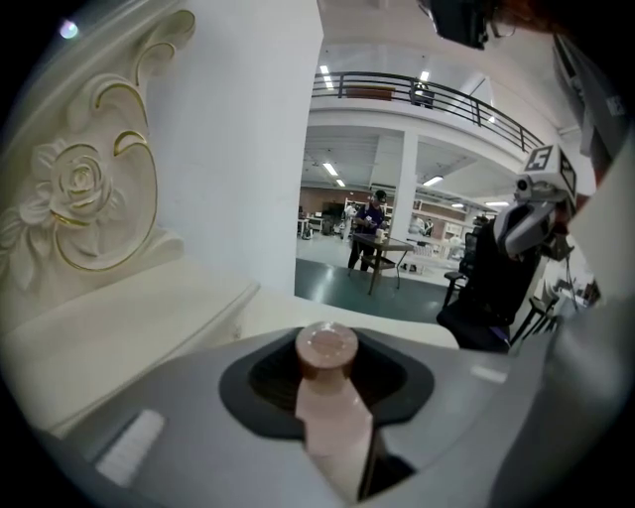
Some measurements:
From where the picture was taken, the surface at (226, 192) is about 28.6 cm away.
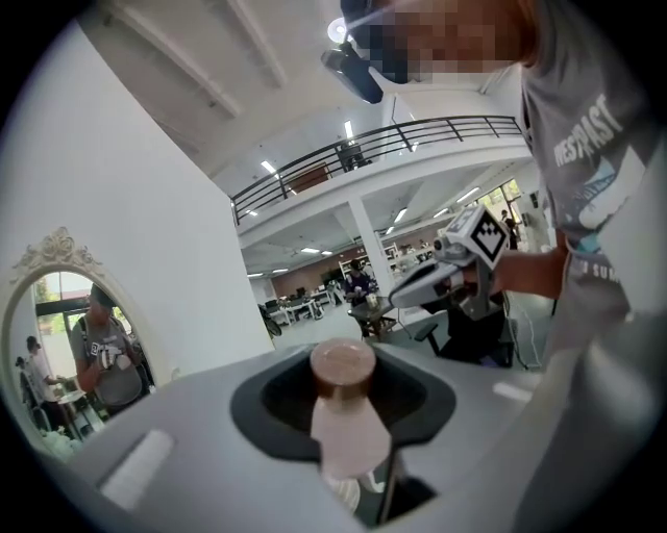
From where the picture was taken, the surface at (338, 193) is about 239.4 cm away.
